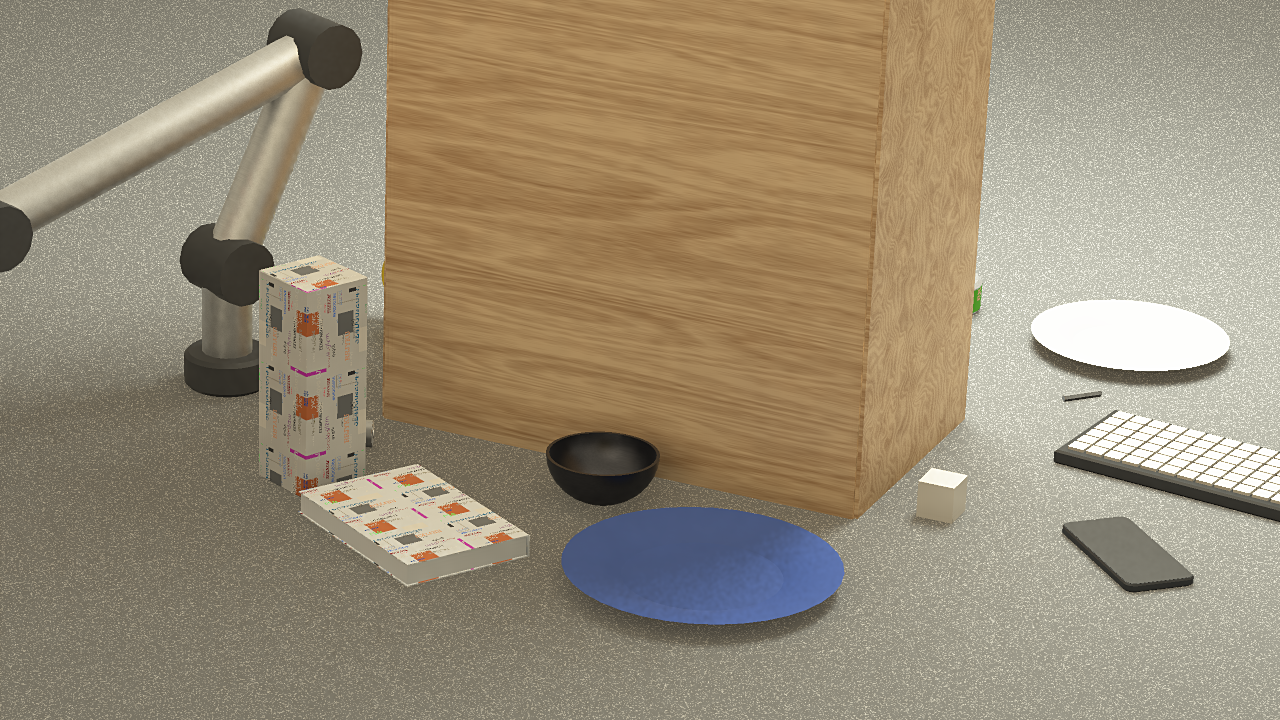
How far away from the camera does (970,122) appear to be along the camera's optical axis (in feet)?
11.871

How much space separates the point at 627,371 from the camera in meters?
3.585

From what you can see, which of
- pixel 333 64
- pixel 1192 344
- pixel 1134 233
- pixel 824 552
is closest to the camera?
pixel 824 552

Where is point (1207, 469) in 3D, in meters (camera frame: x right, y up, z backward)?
(0.535, -0.103, -3.636)

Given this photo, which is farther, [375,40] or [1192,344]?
[375,40]

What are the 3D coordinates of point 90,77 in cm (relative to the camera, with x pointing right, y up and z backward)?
(-66.9, 34.4, -470.0)

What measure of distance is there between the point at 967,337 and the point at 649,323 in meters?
0.353

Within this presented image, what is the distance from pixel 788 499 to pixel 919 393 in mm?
176

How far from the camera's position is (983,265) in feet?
13.738

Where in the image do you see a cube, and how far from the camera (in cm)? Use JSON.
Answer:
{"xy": [941, 495], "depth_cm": 352.8}

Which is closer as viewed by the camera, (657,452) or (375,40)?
(657,452)

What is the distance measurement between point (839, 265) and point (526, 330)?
333 mm

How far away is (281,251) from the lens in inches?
163.27

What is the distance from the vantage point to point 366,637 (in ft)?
10.708

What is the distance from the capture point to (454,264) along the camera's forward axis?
11.906ft

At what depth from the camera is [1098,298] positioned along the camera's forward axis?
13.464 feet

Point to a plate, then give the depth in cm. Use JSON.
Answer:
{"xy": [1130, 335], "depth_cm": 399.2}

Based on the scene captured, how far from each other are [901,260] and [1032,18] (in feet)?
5.397

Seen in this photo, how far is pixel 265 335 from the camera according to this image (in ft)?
11.545
